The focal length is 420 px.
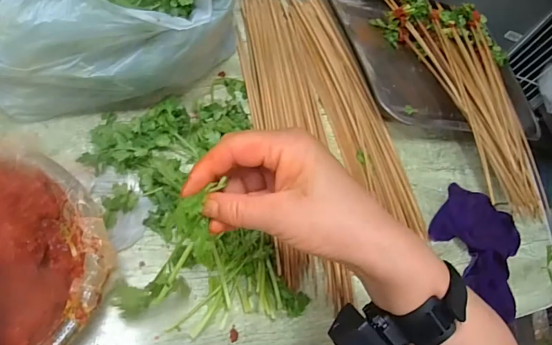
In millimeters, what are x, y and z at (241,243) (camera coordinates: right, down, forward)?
(-34, 70, 414)

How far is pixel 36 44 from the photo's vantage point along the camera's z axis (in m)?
0.323

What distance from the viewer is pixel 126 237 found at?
383 millimetres

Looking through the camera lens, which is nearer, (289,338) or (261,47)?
(289,338)

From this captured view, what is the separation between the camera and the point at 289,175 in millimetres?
250

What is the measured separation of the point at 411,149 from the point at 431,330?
1.148ft

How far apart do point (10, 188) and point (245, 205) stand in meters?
0.227

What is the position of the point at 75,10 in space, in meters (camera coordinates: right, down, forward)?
(-0.160, -0.149, 0.320)

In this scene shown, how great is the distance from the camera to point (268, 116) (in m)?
0.501

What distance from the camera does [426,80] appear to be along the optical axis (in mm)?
676

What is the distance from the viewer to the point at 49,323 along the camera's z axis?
0.292m

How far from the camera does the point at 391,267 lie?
0.246 meters

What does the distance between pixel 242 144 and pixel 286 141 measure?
2.8cm

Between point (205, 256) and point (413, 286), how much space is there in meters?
0.223

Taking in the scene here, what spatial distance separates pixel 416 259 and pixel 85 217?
260mm

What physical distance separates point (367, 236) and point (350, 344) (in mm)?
90

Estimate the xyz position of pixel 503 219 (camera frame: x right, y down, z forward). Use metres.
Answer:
(0.341, 0.049, 0.560)

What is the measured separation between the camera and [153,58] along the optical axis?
39.2 centimetres

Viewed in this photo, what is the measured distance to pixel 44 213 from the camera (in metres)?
0.339

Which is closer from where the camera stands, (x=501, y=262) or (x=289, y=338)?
(x=289, y=338)
